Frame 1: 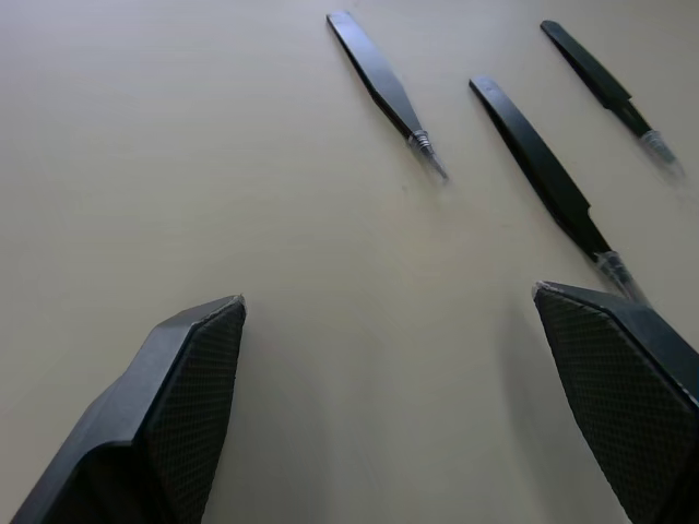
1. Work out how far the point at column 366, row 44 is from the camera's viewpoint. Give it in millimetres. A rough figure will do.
177
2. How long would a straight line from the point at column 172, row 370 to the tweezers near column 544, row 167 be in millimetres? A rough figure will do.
136
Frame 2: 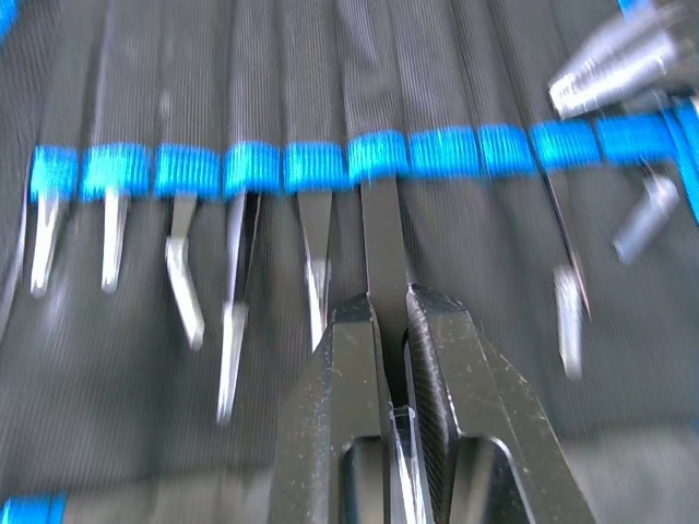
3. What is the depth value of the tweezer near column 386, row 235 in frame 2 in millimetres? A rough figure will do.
102
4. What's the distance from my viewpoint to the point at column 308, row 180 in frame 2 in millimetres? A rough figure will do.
113
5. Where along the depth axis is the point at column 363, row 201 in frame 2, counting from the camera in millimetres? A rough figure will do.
107
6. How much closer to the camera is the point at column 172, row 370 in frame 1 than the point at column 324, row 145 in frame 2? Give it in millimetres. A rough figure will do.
53
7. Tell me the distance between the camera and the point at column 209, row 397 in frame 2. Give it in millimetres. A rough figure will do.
101
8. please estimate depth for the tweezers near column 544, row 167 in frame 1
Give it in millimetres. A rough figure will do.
148
